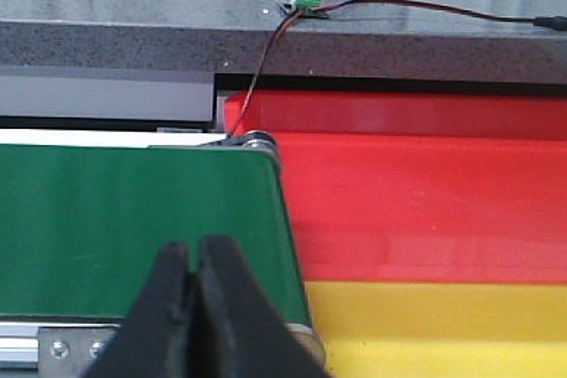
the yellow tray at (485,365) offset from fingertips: Right 14 cm, down 18 cm and forward 20 cm.
